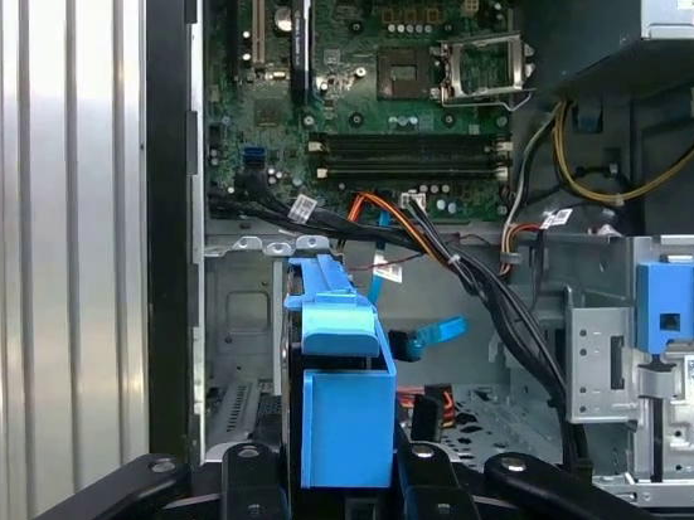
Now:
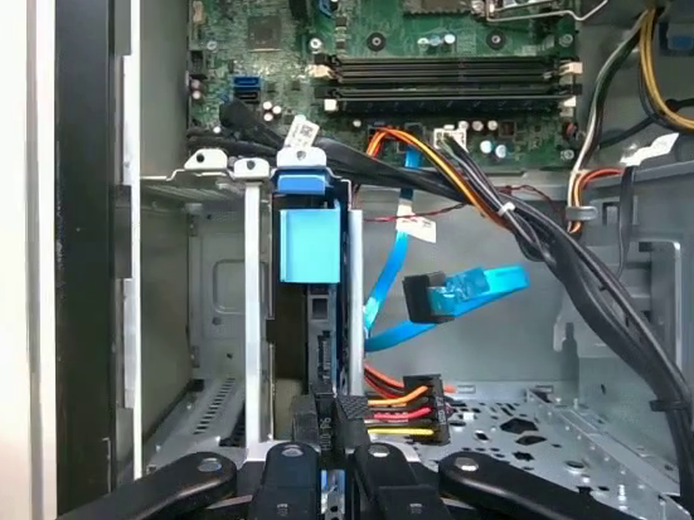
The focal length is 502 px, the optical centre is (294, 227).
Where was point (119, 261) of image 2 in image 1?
[190, 315]
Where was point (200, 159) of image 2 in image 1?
[243, 243]
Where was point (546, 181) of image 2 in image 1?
[486, 229]
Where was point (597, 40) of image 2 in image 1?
[526, 119]
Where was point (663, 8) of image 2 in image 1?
[572, 101]
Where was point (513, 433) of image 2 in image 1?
[459, 424]
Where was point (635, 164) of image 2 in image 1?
[545, 227]
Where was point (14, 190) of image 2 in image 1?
[57, 233]
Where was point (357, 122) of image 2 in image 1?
[341, 185]
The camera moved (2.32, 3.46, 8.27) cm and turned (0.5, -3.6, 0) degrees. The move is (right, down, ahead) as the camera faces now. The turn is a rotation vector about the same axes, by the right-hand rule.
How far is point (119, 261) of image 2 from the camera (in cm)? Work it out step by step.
Match in image 1: (190, 315)
Lens distortion: small
Without the rotation = (190, 315) rotated by (-0.5, 3.6, 0) degrees = (222, 319)
Shift in x = 222 - 119 = 103 px
Pixels from centre = 222 - 294 = -72 px
Depth = (focal length * move right - pixels from centre * move ahead) / shift = (502 * 2.32 - (-72) * 8.27) / 103 = (1164.64 - (-595.44)) / 103 = 1760.08 / 103 = 17.1 cm
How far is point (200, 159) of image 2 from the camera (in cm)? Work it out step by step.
Match in image 1: (243, 243)
Lens distortion: small
Without the rotation = (243, 243) rotated by (-0.5, 3.6, 0) degrees = (275, 247)
Shift in y = 247 - 159 = 88 px
Pixels from centre = 247 - 227 = 20 px
Depth = (focal length * move down - pixels from centre * move ahead) / shift = (502 * 3.46 - 20 * 8.27) / 88 = (1736.92 - 165.4) / 88 = 1571.52 / 88 = 17.9 cm
